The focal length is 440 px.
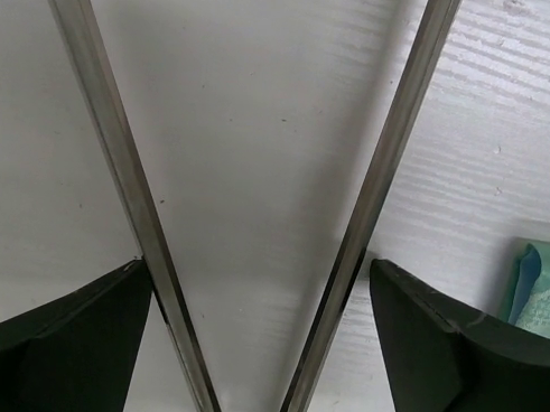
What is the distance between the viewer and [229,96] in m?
0.134

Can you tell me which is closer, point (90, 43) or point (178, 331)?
point (90, 43)

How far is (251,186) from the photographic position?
0.465 feet

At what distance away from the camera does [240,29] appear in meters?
0.128

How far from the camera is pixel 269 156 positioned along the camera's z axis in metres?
0.139

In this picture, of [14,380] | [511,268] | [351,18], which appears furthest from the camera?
[511,268]

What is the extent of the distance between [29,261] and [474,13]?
6.40 inches

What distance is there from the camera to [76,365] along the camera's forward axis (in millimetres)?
94

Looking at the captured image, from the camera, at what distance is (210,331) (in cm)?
15.8

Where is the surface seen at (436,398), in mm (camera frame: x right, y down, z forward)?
(32, 38, 85)

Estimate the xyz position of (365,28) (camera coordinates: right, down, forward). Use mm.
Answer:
(26, -51, 127)

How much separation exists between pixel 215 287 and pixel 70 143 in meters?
0.067

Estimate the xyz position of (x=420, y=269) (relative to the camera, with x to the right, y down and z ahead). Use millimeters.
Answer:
(50, 22, 149)

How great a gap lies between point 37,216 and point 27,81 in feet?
0.144

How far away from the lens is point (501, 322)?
0.290ft

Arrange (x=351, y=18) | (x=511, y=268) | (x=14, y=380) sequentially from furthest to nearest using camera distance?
(x=511, y=268) → (x=351, y=18) → (x=14, y=380)

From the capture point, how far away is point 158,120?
0.136m

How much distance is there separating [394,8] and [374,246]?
73 millimetres

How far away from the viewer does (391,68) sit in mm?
130

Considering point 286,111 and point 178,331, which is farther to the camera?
point 178,331

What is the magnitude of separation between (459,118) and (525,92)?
20 mm

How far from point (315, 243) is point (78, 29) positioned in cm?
9.7
